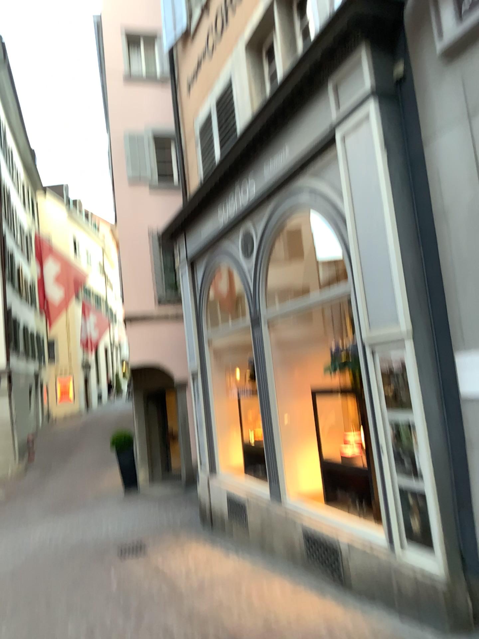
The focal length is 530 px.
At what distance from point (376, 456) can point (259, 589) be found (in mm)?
1718

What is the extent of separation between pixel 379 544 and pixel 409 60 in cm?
362

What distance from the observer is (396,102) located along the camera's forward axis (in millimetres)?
3805

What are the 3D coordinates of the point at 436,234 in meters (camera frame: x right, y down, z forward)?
(1.35, -0.53, 3.61)

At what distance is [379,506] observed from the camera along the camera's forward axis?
4031mm

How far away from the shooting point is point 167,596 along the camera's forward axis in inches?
183

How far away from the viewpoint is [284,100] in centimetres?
462

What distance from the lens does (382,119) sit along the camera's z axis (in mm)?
3775

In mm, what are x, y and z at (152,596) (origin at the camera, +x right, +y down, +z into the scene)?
(-762, 2511, 4688)

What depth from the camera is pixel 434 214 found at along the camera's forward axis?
3.62 m

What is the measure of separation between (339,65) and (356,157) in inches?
30.2

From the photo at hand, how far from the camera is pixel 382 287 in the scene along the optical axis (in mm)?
3820

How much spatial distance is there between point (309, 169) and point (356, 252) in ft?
3.29

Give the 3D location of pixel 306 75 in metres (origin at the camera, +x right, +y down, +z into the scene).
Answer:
(0.56, -1.94, 4.33)

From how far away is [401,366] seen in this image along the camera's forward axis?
3.72m

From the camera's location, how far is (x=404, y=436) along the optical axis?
12.3 ft

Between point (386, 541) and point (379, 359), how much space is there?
1404 millimetres

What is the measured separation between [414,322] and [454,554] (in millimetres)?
1527
